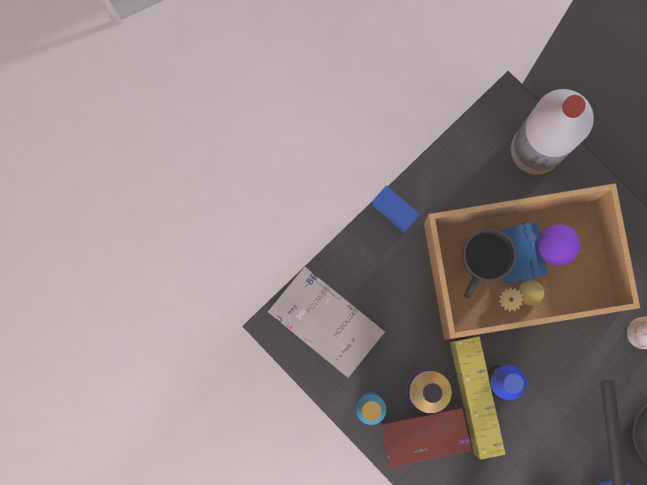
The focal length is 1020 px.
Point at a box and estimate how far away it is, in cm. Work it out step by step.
Position in the image: (326, 322)
Edge pixels: (286, 289), (366, 354)
Size in pixels = sqrt((366 - 286)^2 + (354 - 289)^2) = 103 px
Physical size ≈ 17.0 cm
Distance = focal length * physical size / size in pixels = 1020 * 17.0 / 103 = 168.3 cm
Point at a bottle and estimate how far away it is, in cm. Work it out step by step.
Position in the image: (429, 391)
Edge pixels: (407, 391), (450, 391)
Size in pixels = 450 - 407 = 43 px
Physical size ≈ 6.8 cm
Distance = focal length * physical size / size in pixels = 1020 * 6.8 / 43 = 161.3 cm
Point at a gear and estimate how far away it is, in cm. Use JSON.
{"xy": [509, 297], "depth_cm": 167.6}
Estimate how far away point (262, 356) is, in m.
2.372
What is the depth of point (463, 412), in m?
1.629
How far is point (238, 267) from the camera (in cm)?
239.6
